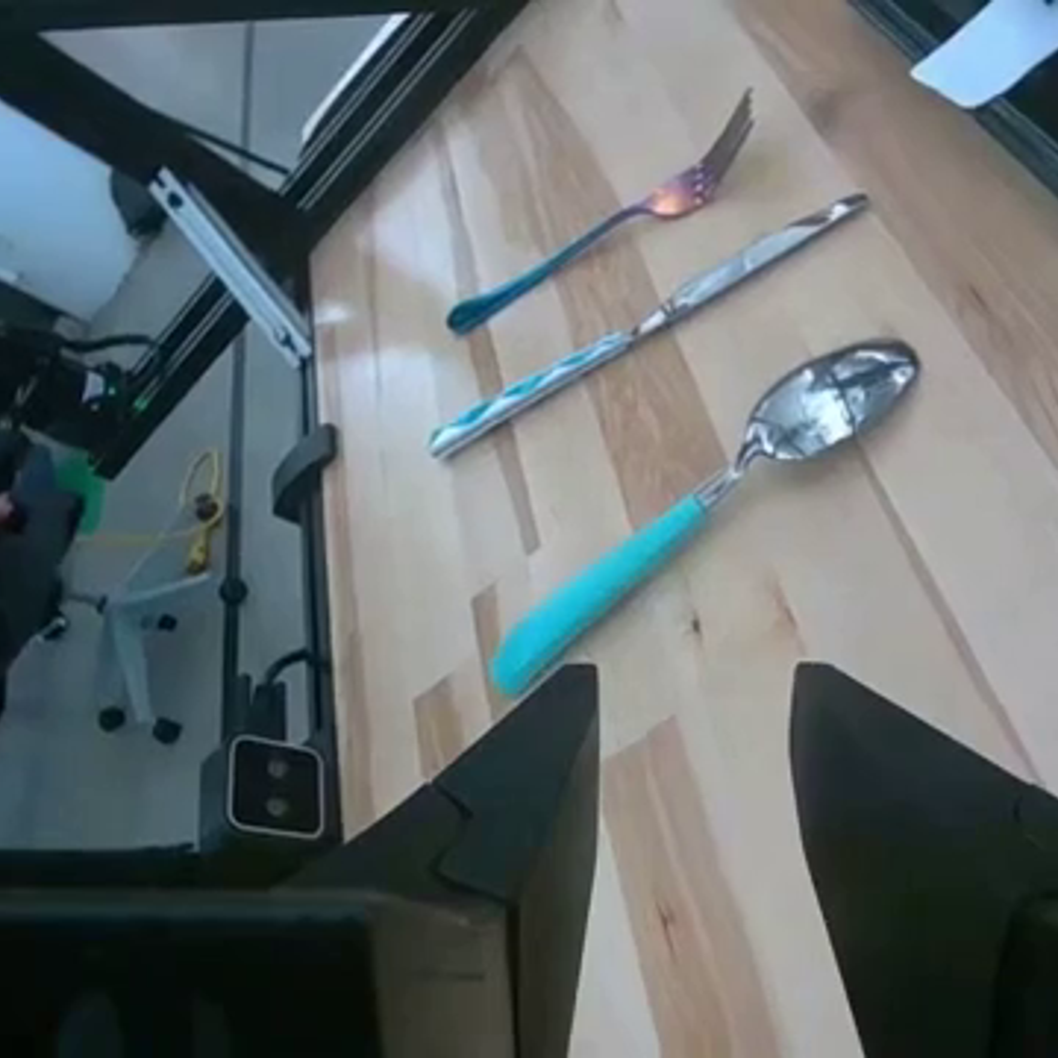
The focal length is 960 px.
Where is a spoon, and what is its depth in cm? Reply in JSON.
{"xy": [830, 398], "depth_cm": 30.6}
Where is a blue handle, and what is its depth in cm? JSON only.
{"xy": [536, 642], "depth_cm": 35.1}
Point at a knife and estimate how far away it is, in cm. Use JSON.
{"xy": [780, 245], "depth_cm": 35.3}
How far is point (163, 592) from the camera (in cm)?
253.2
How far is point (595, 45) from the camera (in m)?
0.503
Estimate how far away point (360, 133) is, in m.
0.639
